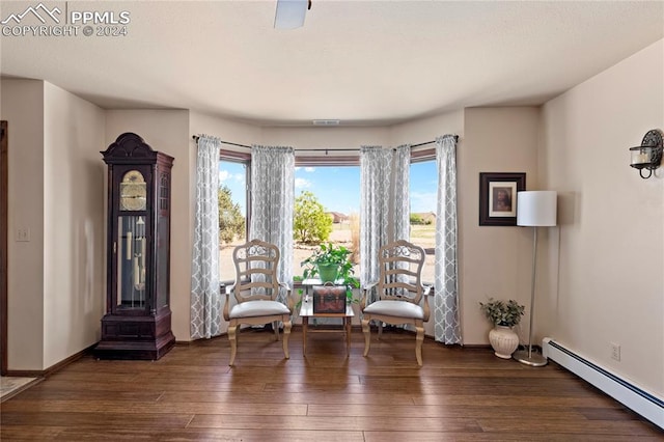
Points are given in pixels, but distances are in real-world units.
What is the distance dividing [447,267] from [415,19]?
2541 millimetres

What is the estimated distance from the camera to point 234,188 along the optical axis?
4.29 metres

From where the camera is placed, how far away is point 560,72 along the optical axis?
2.77 m

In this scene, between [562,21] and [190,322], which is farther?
[190,322]

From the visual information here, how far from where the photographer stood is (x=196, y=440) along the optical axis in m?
2.12

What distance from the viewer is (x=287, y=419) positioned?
2.34 meters

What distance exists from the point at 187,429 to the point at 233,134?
313cm

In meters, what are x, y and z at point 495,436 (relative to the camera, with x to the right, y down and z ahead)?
(1.04, 1.37, 2.16)

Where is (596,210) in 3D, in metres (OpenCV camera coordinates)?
(2.23, -0.09, 2.86)

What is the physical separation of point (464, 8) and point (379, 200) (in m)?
2.49

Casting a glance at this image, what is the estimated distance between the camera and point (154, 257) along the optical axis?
3393mm

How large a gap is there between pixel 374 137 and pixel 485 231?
1.79 m

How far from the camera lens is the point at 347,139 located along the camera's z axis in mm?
4383

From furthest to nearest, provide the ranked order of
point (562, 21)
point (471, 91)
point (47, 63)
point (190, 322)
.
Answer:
point (190, 322) > point (471, 91) > point (47, 63) > point (562, 21)

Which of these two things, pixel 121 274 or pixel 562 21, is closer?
pixel 562 21

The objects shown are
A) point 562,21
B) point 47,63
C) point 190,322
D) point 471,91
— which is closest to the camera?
point 562,21

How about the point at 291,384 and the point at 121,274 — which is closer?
the point at 291,384

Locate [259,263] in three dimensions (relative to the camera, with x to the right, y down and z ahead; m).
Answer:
(-0.87, 0.51, 4.11)

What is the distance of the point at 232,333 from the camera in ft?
10.5

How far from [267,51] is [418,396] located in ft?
9.28

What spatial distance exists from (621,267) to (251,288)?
351cm

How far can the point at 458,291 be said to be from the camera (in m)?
3.72

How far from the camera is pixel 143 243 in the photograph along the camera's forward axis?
11.2ft
